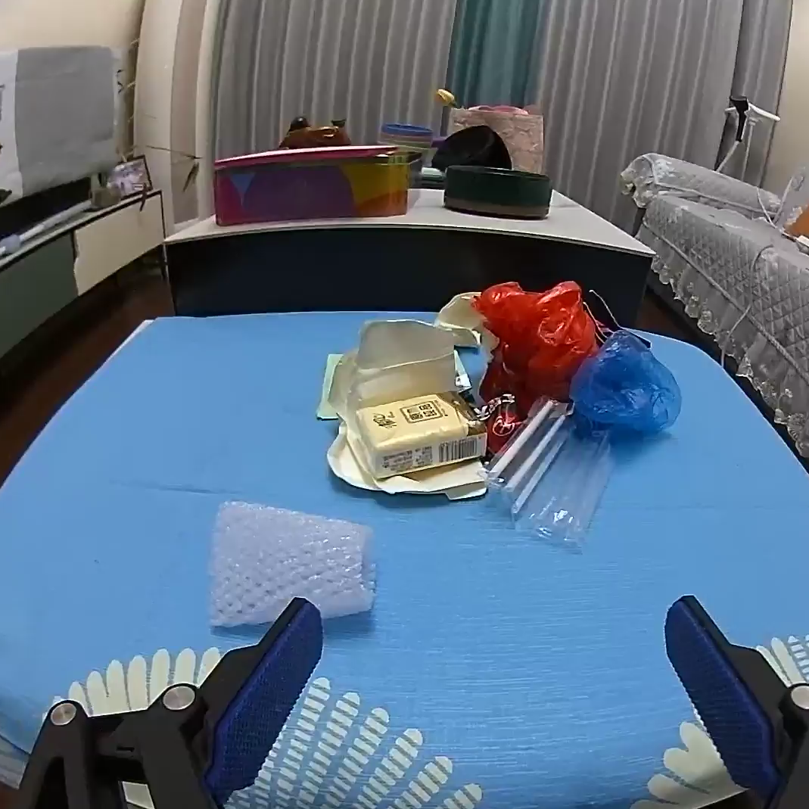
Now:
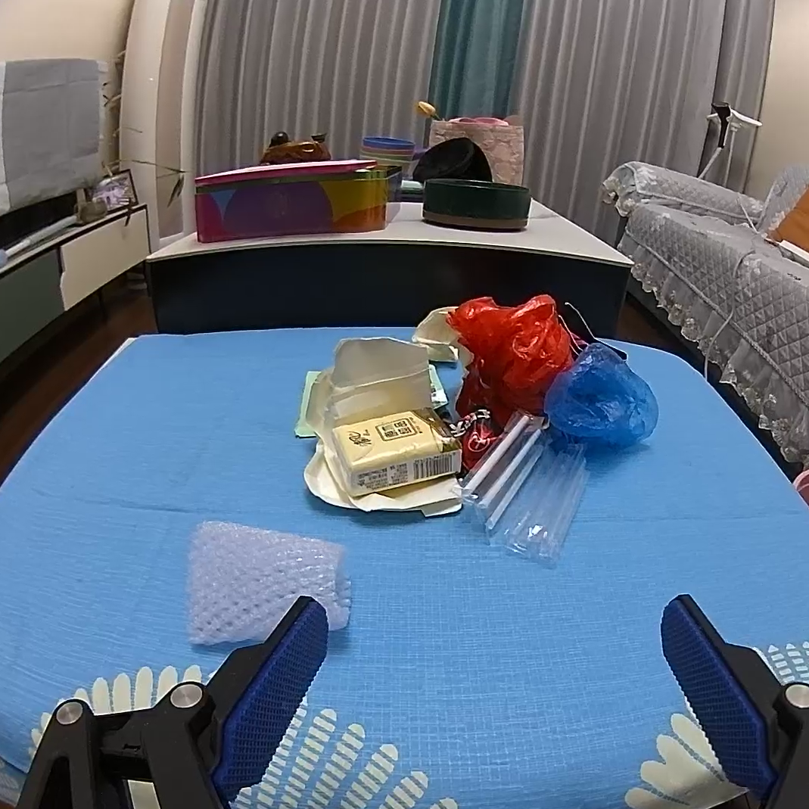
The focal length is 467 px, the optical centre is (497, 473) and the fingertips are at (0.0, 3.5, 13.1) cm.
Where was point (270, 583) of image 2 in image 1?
[295, 564]
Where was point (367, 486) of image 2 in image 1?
[391, 468]
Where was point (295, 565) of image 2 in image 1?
[321, 547]
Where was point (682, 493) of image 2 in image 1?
[703, 482]
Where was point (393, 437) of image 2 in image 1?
[417, 420]
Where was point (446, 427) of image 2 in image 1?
[471, 411]
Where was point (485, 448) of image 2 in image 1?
[510, 432]
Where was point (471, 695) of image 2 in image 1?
[495, 681]
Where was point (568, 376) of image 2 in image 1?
[594, 362]
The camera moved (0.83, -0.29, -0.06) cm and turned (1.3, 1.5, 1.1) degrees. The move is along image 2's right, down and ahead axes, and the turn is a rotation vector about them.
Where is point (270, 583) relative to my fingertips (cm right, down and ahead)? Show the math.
Match in image 1: (295, 564)
Lens distortion: too large to triangulate
Depth ≈ 19.3 cm
Right of the camera ≈ -10.5 cm
Down from the camera ≈ 5.1 cm
Offset = (right, down, depth) - fingertips = (-10.5, 5.1, 19.3) - (0.0, 3.5, 13.1) = (-10.5, 1.6, 6.2) cm
Is that point where the fingertips would close? no
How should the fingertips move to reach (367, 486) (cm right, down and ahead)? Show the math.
Match in image 1: (391, 468)
Lens distortion: too large to triangulate
Depth ≈ 27.5 cm
Right of the camera ≈ -7.9 cm
Down from the camera ≈ 0.8 cm
Offset = (right, down, depth) - fingertips = (-7.9, 0.8, 27.5) - (0.0, 3.5, 13.1) = (-7.9, -2.7, 14.4) cm
Is that point where the fingertips would close? no
